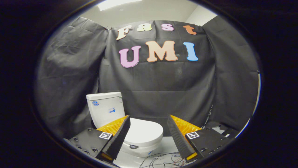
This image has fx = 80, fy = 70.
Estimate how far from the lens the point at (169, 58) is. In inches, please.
About 30.7 in from the camera.
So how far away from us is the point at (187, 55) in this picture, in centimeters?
It's about 75.6 cm away.
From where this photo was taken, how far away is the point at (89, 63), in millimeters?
Roughly 692 mm.
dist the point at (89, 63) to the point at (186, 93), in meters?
Somewhere around 1.245 m.
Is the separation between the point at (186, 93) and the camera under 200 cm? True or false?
True
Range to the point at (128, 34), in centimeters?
Depth: 85.9 cm.
